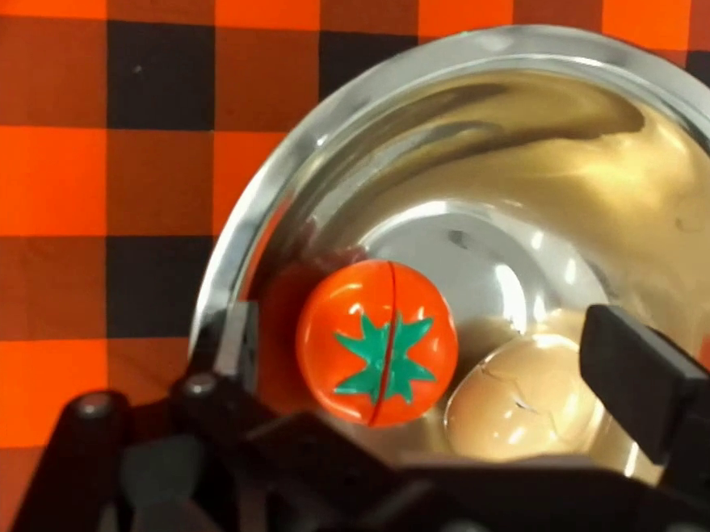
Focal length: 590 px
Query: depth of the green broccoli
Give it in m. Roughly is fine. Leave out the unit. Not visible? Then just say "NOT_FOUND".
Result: NOT_FOUND
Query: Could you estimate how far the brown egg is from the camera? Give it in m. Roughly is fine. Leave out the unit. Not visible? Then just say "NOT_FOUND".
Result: 0.22
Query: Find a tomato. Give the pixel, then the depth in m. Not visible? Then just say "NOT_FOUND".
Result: (353,353), 0.20 m
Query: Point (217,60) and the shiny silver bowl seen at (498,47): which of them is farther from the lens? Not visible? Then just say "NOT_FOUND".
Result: point (217,60)
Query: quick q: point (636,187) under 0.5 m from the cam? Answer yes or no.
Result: Yes
